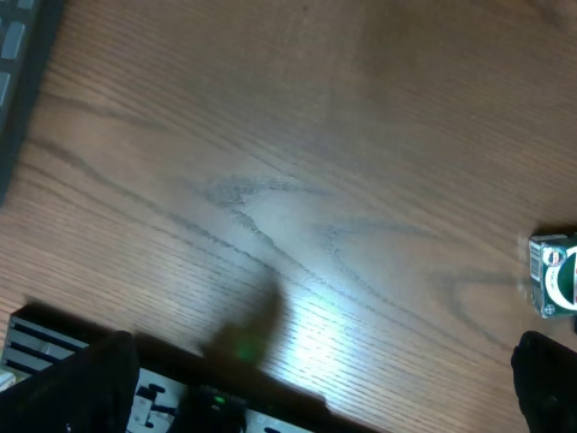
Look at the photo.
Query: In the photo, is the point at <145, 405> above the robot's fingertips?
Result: No.
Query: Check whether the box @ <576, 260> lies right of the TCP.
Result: yes
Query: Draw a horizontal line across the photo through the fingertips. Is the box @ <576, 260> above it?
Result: Yes.
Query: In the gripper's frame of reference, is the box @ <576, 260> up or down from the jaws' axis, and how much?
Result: It's 9.3cm down.
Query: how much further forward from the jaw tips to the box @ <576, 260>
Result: 18.9cm ahead.
